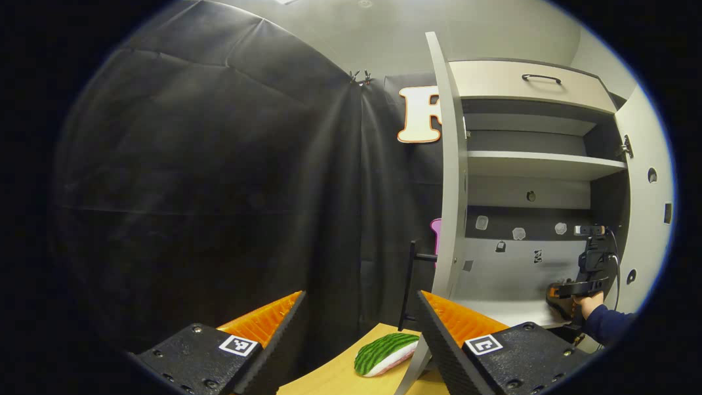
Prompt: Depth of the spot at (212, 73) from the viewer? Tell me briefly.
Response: Estimated at 329 mm.

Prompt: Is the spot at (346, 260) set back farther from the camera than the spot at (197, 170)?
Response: Yes

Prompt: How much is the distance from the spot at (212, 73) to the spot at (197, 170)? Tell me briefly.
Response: Best guess: 269 mm.

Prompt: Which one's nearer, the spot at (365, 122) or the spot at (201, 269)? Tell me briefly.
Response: the spot at (201, 269)

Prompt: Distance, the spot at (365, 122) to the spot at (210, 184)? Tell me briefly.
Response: About 777 mm.

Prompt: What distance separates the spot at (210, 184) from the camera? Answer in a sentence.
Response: It's about 376 mm away.

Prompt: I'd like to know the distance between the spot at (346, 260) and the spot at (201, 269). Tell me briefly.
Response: Just about 560 mm.

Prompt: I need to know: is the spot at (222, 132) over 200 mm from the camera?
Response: Yes

